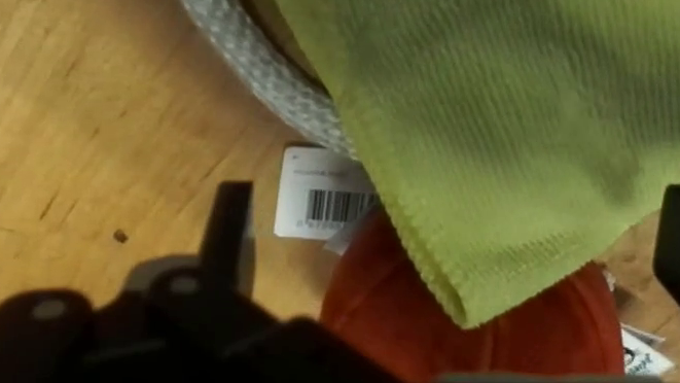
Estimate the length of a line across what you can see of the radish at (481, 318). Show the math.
Physical size ≈ 7.6 cm
Endpoints: (329, 281), (624, 353)
Apparent size = √((624 − 329)² + (353 − 281)²) = 304 px
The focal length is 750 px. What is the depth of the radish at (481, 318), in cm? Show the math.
Depth = focal length × physical size ÷ apparent size = 750 × 7.6 ÷ 304 = 18.8 cm
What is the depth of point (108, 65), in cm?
21.5
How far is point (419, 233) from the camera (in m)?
0.17
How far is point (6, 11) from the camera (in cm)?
20.9
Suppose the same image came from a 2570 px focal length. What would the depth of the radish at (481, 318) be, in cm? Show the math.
Depth = focal length × physical size ÷ apparent size = 2570 × 7.6 ÷ 304 = 64.2 cm
